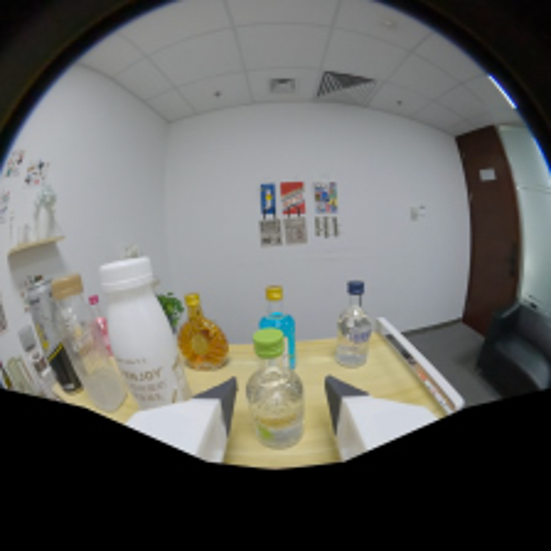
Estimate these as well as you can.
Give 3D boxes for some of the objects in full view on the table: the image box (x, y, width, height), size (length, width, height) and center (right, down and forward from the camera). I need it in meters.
- clear bottle with green cap: [246, 330, 59, 118], [0.035, 0.022, 0.098], [0.000, 0.085, 0.123] m

